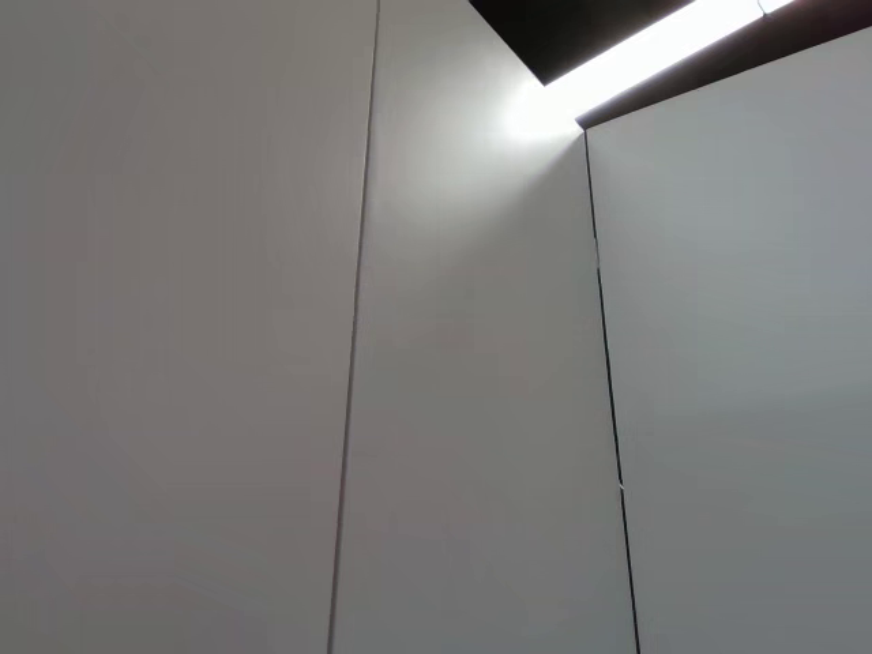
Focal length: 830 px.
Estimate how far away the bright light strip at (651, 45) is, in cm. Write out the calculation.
Physical size ≈ 15.1 cm
Endpoints: (643, 31), (664, 69)
Apparent size = √((664 − 643)² + (69 − 31)²) = 43 px
Distance = focal length × physical size / apparent size = 830 × 15.1 / 43 = 291.5 cm
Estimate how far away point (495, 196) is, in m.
0.869
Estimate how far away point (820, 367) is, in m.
0.834
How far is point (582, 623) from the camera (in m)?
0.779
